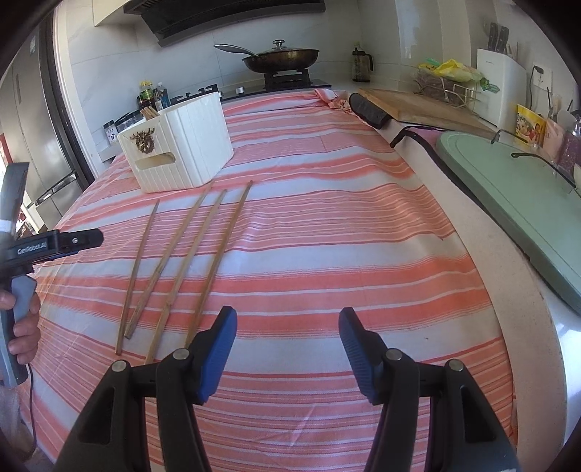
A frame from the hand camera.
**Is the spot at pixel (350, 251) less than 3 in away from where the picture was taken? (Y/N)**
N

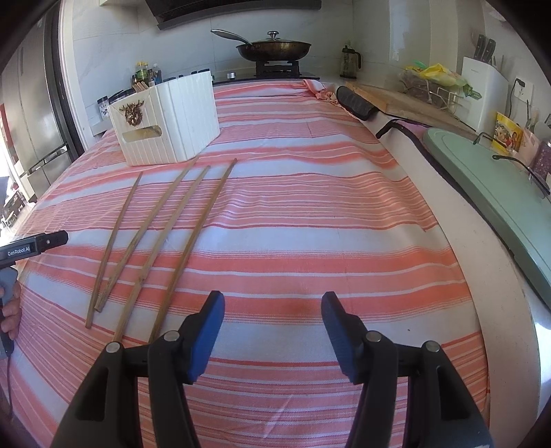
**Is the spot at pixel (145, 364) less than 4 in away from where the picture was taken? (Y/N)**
Y

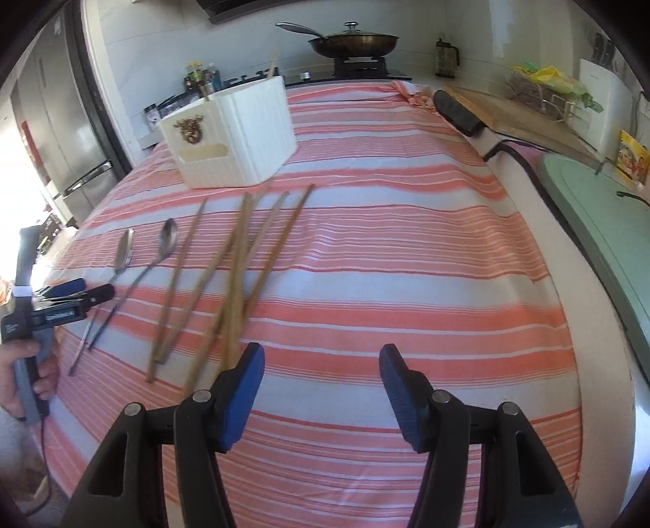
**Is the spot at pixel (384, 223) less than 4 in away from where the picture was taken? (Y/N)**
N

